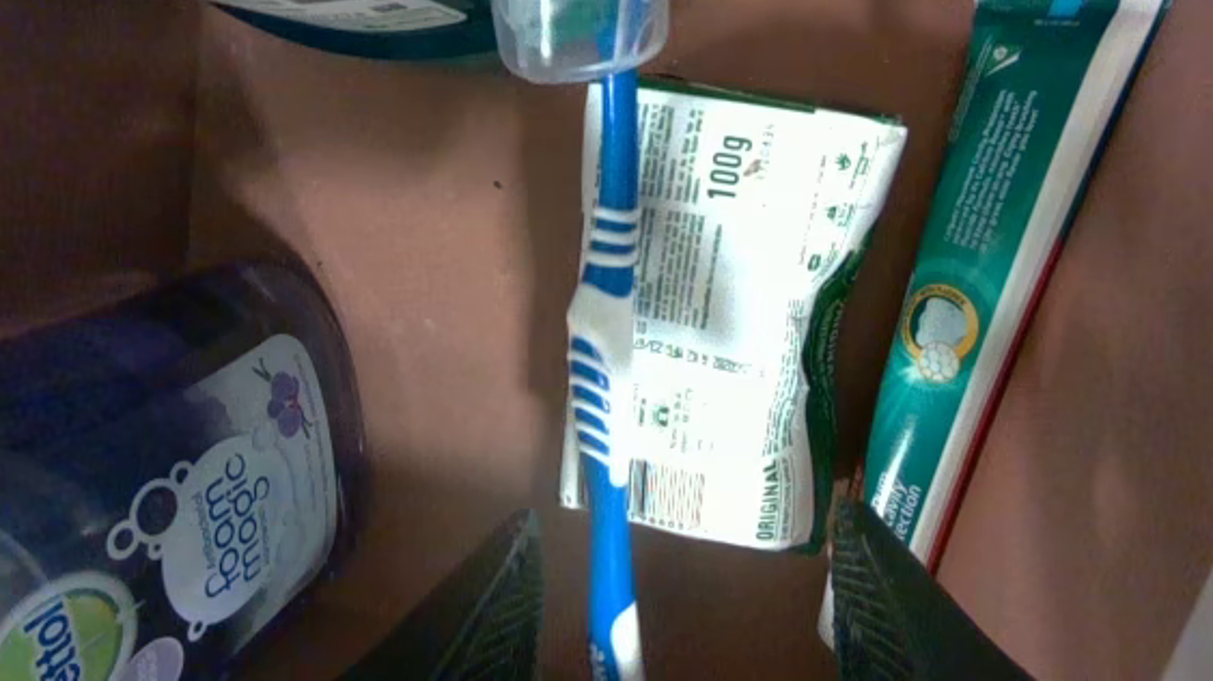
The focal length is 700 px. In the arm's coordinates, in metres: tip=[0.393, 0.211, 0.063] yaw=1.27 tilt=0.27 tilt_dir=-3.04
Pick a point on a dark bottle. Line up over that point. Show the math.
Dark bottle: pixel (171, 432)
Where the gripper would land: (682, 434)
Error right in the image ≈ -0.086 m
Error up in the image ≈ 0.006 m
Image right, in the arm's axes = (cos(yaw), sin(yaw)) = (cos(1.27), sin(1.27)) = (0.296, 0.955)
Image up, in the arm's axes = (-sin(yaw), cos(yaw)) = (-0.955, 0.296)
Move = error right × image right + error up × image up = -0.086 × (0.296, 0.955) + 0.006 × (-0.955, 0.296) = (-0.031, -0.080) m
New position = tip + move = (0.393, 0.211) + (-0.031, -0.080) = (0.362, 0.131) m
Distance to move = √((-0.031)² + (-0.080)²) = 0.086 m
Already lined up (within 0.02 m)? 0.086 ≥ 0.02, so no
